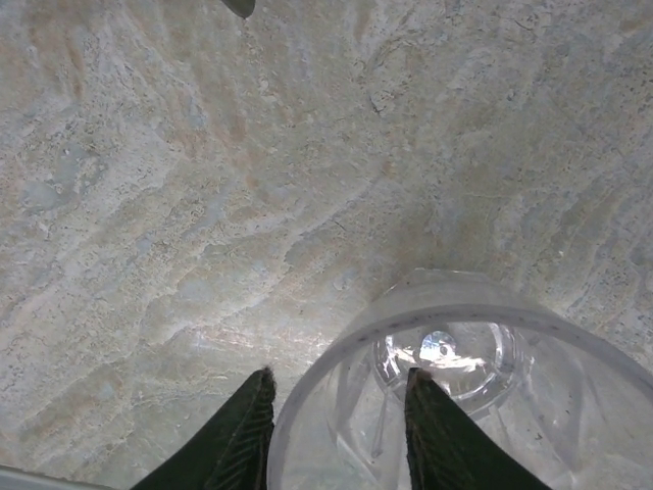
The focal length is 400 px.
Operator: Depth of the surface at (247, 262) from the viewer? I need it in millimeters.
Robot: The depth is 176 millimeters.
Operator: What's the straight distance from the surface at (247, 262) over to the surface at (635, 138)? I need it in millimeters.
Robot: I get 155 millimeters.
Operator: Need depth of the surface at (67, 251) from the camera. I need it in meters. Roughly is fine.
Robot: The surface at (67, 251) sits about 0.19 meters away.
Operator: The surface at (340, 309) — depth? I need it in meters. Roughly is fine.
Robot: The surface at (340, 309) sits about 0.17 meters away.
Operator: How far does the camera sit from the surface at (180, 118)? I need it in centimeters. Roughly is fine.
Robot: It's roughly 17 centimeters from the lens.
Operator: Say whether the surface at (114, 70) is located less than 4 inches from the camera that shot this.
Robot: No
